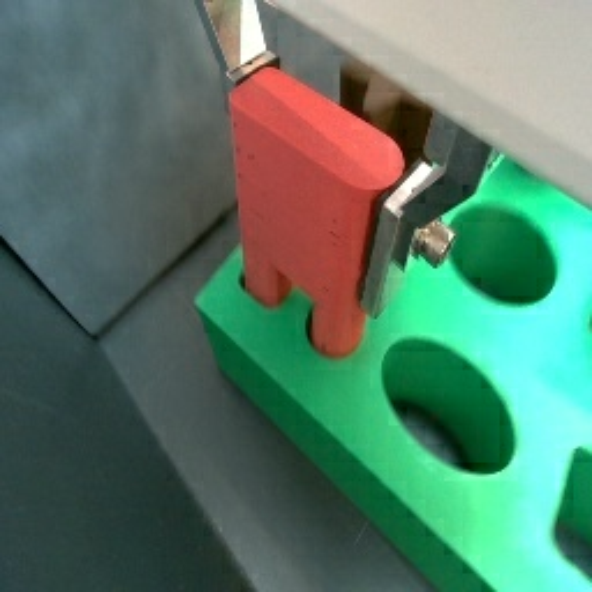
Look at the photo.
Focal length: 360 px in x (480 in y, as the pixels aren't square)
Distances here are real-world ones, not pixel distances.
Straight-line distance, pixel x=285, y=526 to pixel x=294, y=216: 0.119 meters.
The depth of pixel x=509, y=391 is 0.152 meters.
Measured from the camera, the farther of pixel x=294, y=216 and pixel x=285, y=526 is pixel x=285, y=526.
The direct distance between pixel x=269, y=172 and pixel x=509, y=391 works out to 0.121 meters.
Comparing pixel x=139, y=287 with pixel x=280, y=280, the nearer to the camera is pixel x=280, y=280.
